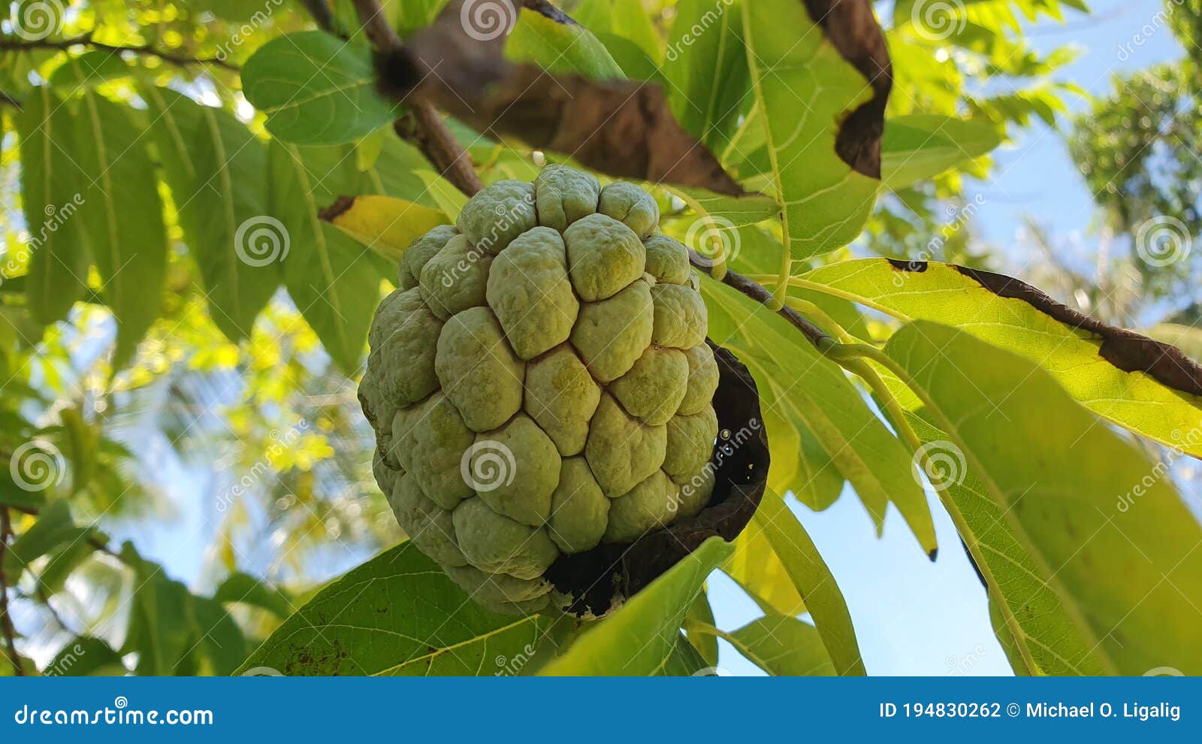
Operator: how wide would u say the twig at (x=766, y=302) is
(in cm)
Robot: About 0.3 cm, judging by the image.
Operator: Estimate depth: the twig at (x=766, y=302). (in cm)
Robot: 24.0 cm or so.
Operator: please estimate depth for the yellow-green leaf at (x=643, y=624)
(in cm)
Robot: 17.0 cm, roughly.
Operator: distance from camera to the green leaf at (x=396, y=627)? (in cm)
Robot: Close to 22.3 cm.
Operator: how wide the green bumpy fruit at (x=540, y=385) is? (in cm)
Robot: 7.8 cm
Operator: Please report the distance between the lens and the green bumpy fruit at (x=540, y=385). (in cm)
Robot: The depth is 19.0 cm.
